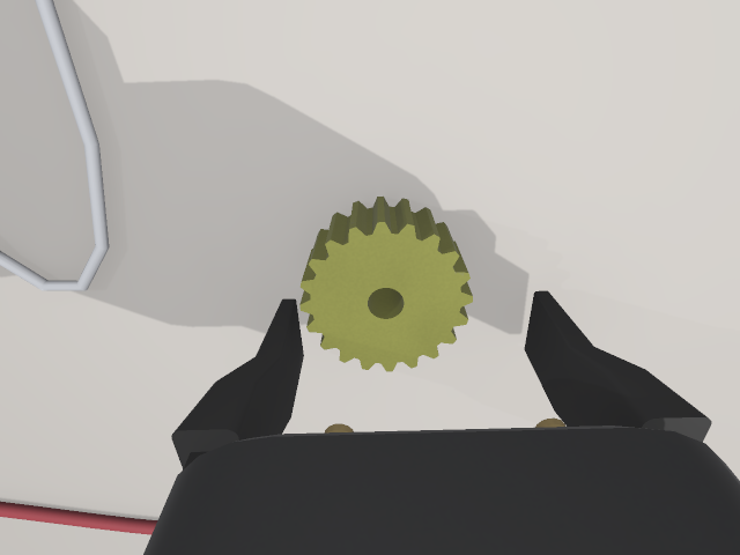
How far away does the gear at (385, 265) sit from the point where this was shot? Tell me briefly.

Around 4.0 inches.

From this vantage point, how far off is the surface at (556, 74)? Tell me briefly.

Close to 4.0 inches.

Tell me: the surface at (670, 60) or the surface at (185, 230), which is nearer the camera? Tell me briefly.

Going with the surface at (670, 60).

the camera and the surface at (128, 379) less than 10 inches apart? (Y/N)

Y.

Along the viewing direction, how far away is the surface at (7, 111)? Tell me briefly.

Around 4.2 inches.

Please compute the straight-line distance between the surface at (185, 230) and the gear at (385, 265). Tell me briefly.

2.3 inches or so.

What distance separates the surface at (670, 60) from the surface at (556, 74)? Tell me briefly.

I'd say 1.0 inches.

